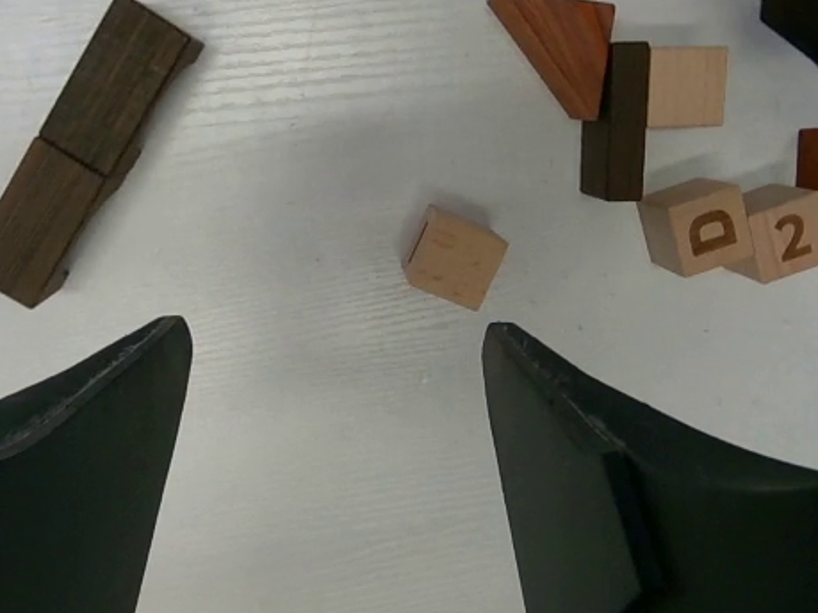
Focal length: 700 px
Prompt: Moving sideways at a steady speed, the red-brown wedge would exit the picture quickest by heading which way, left or right?
Response: Right

Prompt: To widen the gap between the red-brown wedge and the pale block at [687, 86] by moving only the pale block at [687, 86], should it be shoved right or left in the image?
Response: Right

Prompt: Which side of the photo is the pale block at [687, 86] not on, left or right?
Response: Left

Prompt: A person stands across from the camera looking straight at it. To that person, is the dark brown block at [621, 118] on the right or left side of the lone pale cube at [453, 257]?
Response: Left

Prompt: If a caption for this image read 'the lone pale cube at [453, 257] is on the left, the dark brown block at [621, 118] is on the right', would the caption contain an error?
Response: No

Prompt: If a printer prints this photo starting from its bottom edge, which of the lone pale cube at [453, 257] or the pale block at [687, 86] gets printed first?
Response: The lone pale cube

